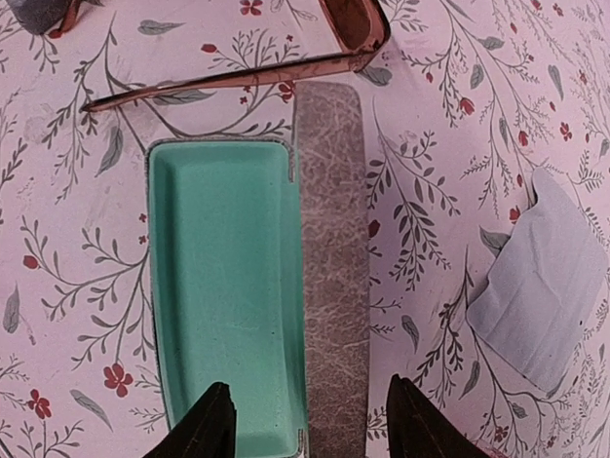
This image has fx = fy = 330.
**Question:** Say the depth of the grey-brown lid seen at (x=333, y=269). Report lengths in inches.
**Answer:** ~3.1 in

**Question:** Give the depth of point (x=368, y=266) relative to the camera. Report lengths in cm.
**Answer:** ~8.0 cm

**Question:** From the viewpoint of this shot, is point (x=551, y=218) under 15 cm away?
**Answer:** No

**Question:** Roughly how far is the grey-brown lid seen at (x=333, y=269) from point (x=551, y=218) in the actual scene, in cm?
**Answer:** ~20.6 cm

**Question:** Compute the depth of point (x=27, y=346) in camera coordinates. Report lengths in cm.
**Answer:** ~13.2 cm

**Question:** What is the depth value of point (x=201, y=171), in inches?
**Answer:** ~5.9 in

